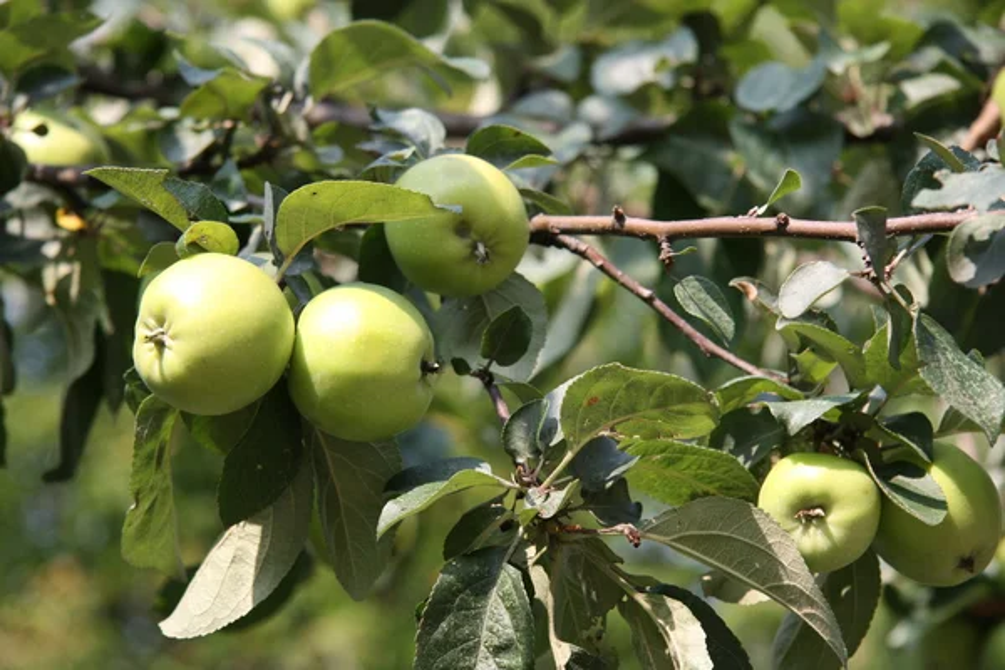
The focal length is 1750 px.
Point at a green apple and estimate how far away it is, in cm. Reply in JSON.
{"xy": [211, 334], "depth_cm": 67.6}
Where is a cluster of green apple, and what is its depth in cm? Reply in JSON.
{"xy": [340, 325], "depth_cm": 70.1}
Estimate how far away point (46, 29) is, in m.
0.979
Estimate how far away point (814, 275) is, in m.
0.732
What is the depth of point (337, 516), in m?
0.765
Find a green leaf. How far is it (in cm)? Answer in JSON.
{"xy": [749, 556], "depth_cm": 70.7}
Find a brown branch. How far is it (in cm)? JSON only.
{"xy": [736, 226], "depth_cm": 74.5}
